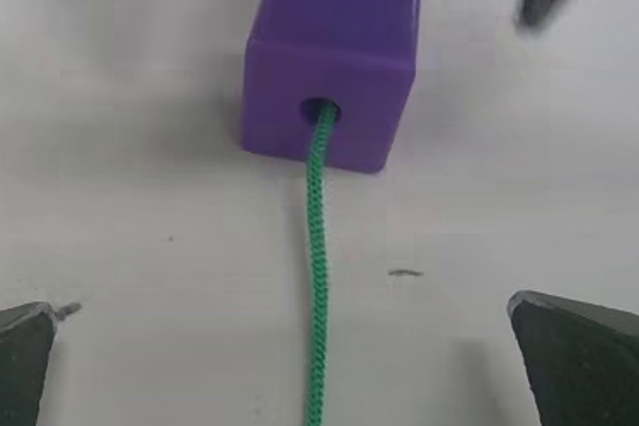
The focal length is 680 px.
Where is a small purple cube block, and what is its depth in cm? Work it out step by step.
Pixel: (334, 31)
Endpoints: (247, 46), (415, 71)
Span in pixels = √((415 − 247)² + (71 − 46)²) = 170 px
True span ≈ 2.9 cm
Distance from the camera = focal length × true span ÷ span in pixels = 680 × 2.9 ÷ 170 = 11.6 cm
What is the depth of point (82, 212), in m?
0.13
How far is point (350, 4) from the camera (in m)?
0.12
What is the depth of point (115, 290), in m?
0.12
